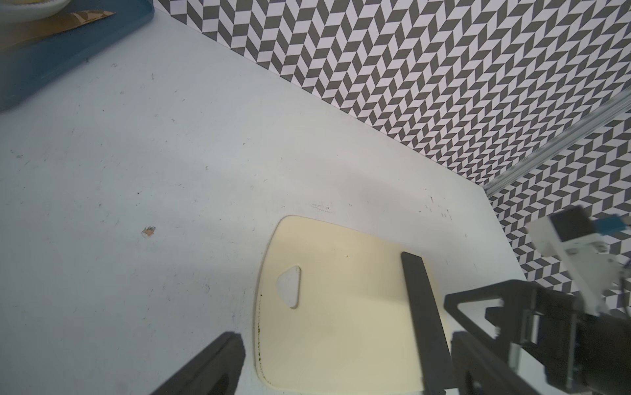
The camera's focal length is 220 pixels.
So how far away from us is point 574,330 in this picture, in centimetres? Looks like 16.6 cm.
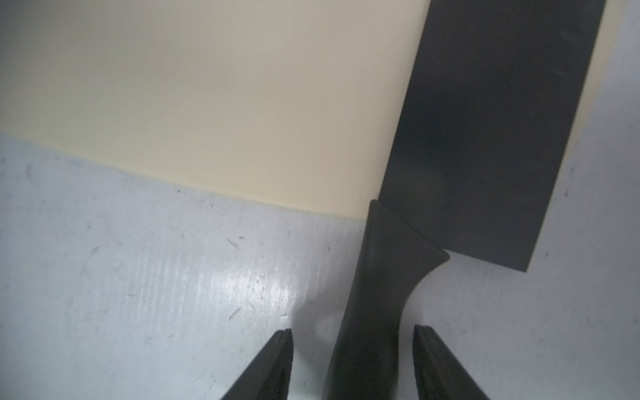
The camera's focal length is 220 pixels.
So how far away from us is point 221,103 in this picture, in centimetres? Looks like 9.4 cm.
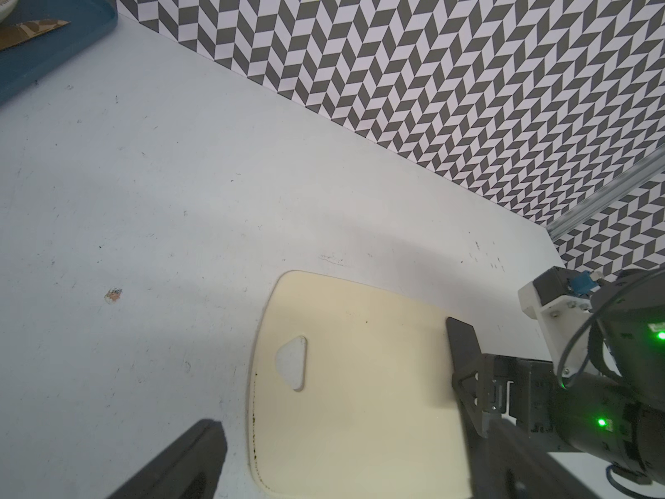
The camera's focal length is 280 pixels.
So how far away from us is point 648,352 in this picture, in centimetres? Looks like 14.9 cm.
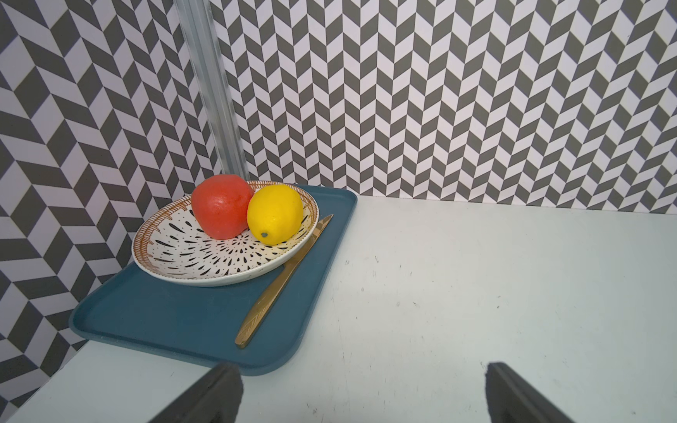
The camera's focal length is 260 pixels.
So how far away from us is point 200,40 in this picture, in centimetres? Looks like 39.5 cm.
